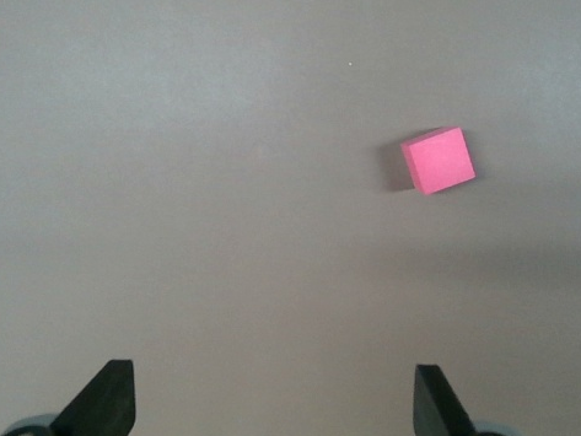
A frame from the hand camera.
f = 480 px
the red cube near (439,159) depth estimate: 520 mm
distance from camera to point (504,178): 576 mm
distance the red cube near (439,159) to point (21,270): 561 mm
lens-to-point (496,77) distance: 554 mm
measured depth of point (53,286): 652 mm
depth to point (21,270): 652 mm
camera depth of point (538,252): 590 mm
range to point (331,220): 604 mm
